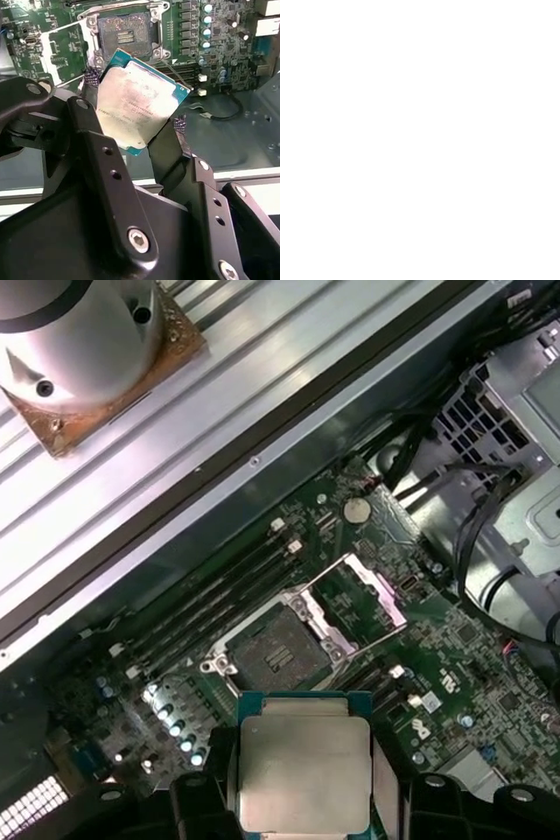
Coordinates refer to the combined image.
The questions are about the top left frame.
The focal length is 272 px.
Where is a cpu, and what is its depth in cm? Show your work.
Pixel: (139, 104)
Edge pixels: (99, 85), (164, 123)
Apparent size = √((164 − 99)² + (123 − 85)²) = 75 px
Physical size ≈ 4.1 cm
Depth = focal length × physical size ÷ apparent size = 272 × 4.1 ÷ 75 = 14.9 cm
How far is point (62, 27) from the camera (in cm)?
30.9
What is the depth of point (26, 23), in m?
0.31
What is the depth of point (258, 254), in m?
0.09
